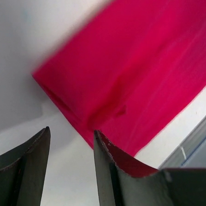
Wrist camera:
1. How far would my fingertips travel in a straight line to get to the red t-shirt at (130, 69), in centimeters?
Something like 9.5 centimeters.
